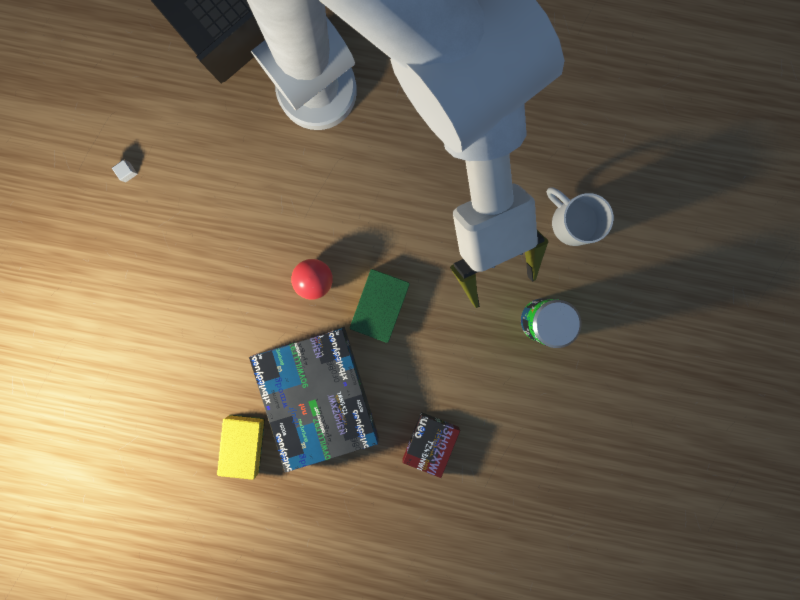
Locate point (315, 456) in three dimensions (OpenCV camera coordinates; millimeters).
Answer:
(-137, 253, 1055)

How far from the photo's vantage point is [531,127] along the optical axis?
1094mm

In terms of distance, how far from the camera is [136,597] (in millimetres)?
1113

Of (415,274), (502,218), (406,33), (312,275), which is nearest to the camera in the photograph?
(406,33)

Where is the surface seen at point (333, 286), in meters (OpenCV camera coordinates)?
(-0.112, -0.023, 1.100)

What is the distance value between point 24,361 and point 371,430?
60.1 centimetres

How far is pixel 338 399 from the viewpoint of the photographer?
41.43 inches

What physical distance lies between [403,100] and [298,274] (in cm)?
34.2

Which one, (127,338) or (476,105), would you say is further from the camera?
(127,338)

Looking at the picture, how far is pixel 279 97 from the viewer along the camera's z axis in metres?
1.057

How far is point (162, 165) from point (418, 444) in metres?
0.633

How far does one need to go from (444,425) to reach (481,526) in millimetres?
193

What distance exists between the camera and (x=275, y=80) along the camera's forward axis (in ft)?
2.909

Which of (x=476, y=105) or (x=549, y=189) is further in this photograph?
(x=549, y=189)

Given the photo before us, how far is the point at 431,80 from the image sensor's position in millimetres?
510

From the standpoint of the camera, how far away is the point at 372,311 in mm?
1072

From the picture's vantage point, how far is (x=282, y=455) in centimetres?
105.5
